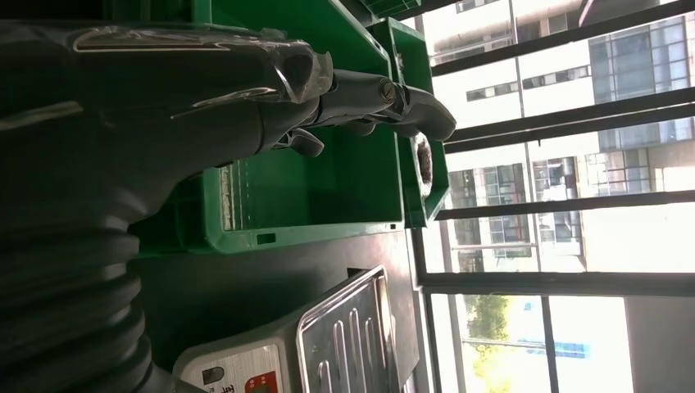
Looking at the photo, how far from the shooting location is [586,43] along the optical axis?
2.09 metres

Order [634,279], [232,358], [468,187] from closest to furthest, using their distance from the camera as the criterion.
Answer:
1. [232,358]
2. [634,279]
3. [468,187]

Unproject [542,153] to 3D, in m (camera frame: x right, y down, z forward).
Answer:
(1.189, -0.287, 2.169)

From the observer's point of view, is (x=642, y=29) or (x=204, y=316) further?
(x=642, y=29)

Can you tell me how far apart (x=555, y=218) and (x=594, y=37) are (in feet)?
3.60

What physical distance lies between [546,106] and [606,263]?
987 millimetres

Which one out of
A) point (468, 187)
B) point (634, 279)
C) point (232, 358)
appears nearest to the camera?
point (232, 358)

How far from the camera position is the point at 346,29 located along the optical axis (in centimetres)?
47.2

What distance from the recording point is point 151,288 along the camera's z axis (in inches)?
11.51

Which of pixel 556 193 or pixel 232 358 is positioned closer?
pixel 232 358

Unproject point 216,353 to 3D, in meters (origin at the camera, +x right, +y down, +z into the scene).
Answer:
(-0.109, 0.126, 0.287)

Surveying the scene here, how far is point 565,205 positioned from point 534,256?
366mm

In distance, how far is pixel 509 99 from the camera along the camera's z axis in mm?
2278

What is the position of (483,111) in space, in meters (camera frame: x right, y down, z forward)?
(0.893, -0.590, 2.355)

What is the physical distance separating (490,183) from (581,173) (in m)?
0.51

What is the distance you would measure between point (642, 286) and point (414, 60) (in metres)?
1.72

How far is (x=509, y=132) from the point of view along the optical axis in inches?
87.41

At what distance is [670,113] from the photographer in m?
1.86

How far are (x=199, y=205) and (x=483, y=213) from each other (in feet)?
7.46

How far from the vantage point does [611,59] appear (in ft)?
6.68

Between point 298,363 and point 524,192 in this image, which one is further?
point 524,192

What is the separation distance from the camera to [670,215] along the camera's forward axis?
6.041 ft

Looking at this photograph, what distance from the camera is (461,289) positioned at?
2.32 metres
